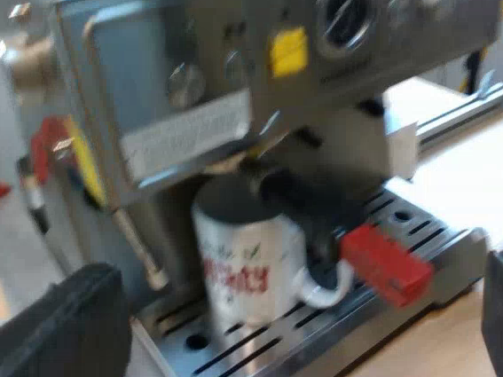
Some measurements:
farther from lens, the mug or the steel espresso machine: mug
the red-ended holder handle at pixel x=381, y=262 width (real) (millimetres): 26
the white instruction label actual length (millimetres): 71
longest extent of the red-ended holder handle at pixel x=381, y=262 (millimetres): 48
